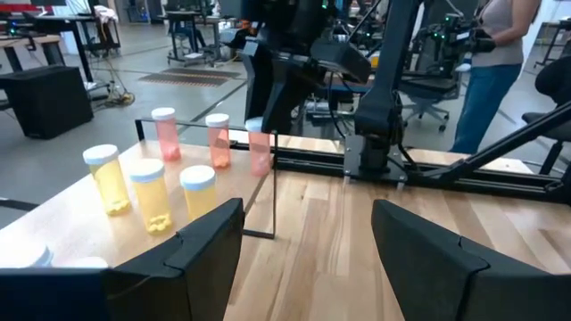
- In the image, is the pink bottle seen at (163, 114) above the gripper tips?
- yes
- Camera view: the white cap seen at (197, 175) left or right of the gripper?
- left
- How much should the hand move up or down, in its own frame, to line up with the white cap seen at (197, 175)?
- down: 2.9 cm
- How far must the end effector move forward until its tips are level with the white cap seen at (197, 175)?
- 10.9 cm
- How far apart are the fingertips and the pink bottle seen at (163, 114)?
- 29.1 cm
